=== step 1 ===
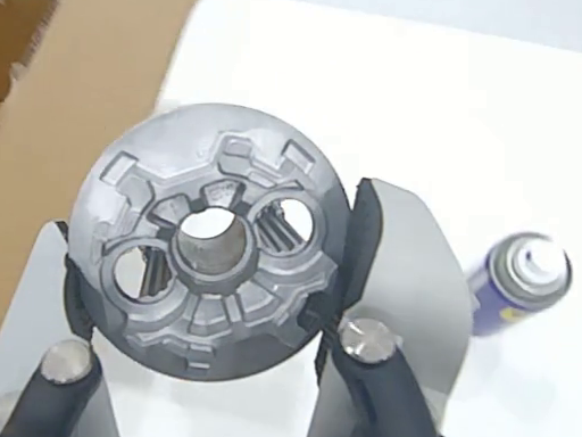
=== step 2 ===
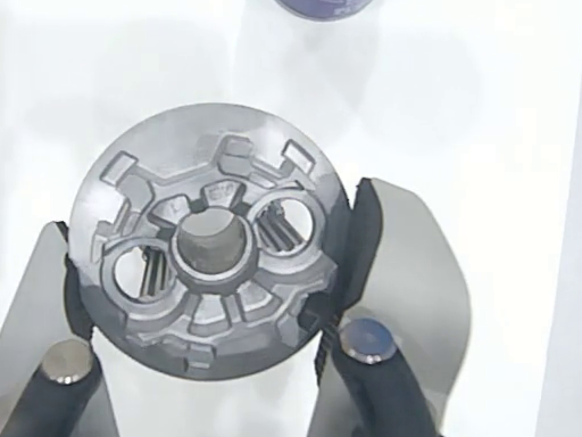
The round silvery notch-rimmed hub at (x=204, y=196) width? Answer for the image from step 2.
52 mm.
